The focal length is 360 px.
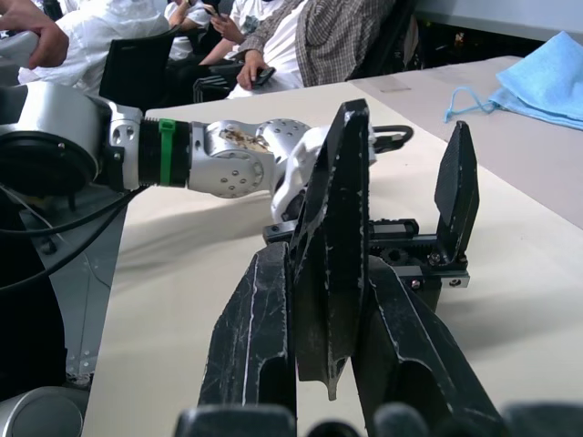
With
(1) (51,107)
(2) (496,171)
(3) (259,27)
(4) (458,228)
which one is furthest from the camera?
(3) (259,27)

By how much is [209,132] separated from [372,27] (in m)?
0.89

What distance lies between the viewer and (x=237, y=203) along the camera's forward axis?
14.40 inches

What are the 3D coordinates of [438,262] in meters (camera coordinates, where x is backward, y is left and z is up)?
(-0.181, -0.073, -0.022)

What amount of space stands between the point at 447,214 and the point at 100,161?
239 millimetres

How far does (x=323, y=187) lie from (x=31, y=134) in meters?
0.24

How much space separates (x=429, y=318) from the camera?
6.5 cm

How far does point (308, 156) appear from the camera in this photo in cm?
24.3

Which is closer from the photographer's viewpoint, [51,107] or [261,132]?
[51,107]

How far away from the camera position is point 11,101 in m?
0.23

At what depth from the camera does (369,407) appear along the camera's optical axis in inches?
2.64

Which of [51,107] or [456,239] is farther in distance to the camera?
[51,107]

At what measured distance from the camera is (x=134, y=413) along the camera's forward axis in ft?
0.64

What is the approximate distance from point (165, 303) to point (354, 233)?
23.1 cm

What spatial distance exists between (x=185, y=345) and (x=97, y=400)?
56mm

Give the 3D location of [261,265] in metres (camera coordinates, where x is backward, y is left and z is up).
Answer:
(-0.076, 0.007, -0.010)

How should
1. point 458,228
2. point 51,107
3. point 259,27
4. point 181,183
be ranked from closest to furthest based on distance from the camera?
point 458,228 → point 51,107 → point 181,183 → point 259,27

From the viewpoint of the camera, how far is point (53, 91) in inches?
9.61

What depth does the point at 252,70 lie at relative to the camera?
3.535 ft

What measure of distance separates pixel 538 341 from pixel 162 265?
0.27 meters

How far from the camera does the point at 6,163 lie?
0.768 ft

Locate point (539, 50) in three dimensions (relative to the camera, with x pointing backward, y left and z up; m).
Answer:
(-0.545, -0.374, 0.258)

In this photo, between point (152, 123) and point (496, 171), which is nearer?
point (152, 123)
